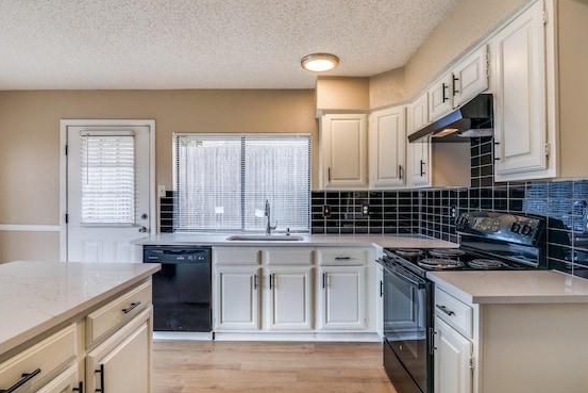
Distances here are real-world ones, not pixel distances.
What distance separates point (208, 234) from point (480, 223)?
8.11 ft

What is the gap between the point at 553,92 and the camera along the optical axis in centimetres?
126

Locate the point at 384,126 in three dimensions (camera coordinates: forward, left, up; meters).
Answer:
(2.91, -0.84, 0.65)

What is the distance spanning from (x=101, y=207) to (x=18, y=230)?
968 mm

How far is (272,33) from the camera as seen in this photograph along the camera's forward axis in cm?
224

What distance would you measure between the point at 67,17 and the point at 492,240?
3107 millimetres

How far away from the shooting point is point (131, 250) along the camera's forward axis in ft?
10.7

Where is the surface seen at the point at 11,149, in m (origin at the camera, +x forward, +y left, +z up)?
(3.43, 3.10, 0.51)

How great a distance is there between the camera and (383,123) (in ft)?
9.58

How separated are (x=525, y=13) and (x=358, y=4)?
90 centimetres

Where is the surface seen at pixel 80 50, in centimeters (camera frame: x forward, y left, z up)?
(252, 172, 117)

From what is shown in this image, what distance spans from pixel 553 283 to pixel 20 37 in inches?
143

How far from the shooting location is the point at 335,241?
2795 millimetres

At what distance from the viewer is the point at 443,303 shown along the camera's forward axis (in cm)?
148

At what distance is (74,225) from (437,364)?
3614mm

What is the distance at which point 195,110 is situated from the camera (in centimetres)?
341

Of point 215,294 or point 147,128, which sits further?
point 147,128

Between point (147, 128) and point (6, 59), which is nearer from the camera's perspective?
point (6, 59)

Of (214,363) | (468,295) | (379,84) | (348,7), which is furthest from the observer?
(379,84)

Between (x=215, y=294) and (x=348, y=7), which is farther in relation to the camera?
(x=215, y=294)

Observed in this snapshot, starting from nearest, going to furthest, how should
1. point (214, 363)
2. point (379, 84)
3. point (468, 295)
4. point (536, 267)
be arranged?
point (468, 295), point (536, 267), point (214, 363), point (379, 84)

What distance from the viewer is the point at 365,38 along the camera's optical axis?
2.32 metres

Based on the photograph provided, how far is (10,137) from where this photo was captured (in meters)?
3.42
